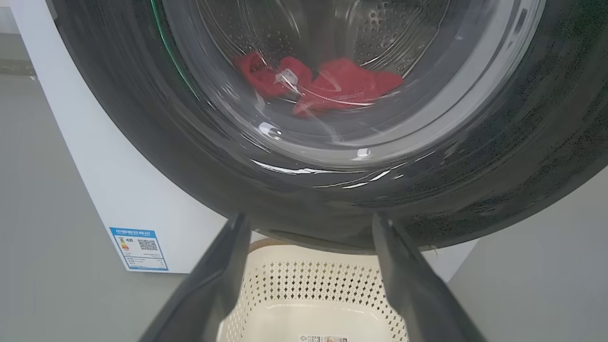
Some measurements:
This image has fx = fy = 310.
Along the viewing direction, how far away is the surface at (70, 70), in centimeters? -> 31.9 centimeters
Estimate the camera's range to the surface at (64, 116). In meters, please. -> 0.348 meters
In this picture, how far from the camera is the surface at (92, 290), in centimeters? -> 48.0 centimeters
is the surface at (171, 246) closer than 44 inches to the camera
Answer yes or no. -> Yes
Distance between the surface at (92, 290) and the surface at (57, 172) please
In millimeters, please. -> 312 millimeters
